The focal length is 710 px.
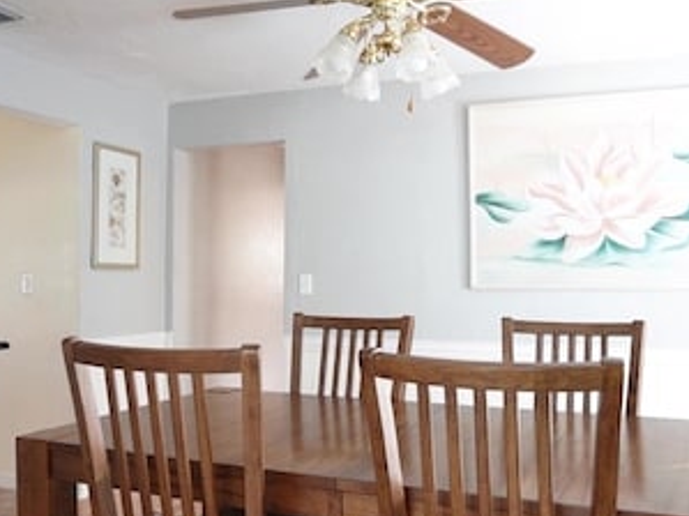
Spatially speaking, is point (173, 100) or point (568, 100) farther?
point (173, 100)

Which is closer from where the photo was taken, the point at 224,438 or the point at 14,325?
the point at 224,438

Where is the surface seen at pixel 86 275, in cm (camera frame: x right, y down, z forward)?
(-138, 9, 381)

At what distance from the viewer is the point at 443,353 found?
148 inches

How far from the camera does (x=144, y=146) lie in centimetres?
425

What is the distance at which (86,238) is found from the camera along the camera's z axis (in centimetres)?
381

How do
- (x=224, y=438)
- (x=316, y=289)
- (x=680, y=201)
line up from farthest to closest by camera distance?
(x=316, y=289)
(x=680, y=201)
(x=224, y=438)

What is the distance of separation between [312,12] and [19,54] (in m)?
1.52

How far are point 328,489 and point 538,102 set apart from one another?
8.81ft

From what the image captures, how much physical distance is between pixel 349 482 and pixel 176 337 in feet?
10.2

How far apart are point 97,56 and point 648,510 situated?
3195 millimetres

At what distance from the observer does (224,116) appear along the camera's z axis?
4290 millimetres

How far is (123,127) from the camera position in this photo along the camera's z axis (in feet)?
13.4

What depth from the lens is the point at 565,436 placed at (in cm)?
187

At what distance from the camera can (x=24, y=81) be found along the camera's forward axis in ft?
11.3

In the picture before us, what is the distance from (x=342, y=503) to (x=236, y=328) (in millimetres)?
3634

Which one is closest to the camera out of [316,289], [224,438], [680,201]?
[224,438]

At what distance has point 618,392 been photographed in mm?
1105

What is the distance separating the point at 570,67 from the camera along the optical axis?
3584mm

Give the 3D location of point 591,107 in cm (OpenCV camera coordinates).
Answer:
(121, -74, 352)

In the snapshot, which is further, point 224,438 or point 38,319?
point 38,319

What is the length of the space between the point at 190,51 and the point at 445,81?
1.79 m

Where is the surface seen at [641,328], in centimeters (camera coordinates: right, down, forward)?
(94, 22, 224)
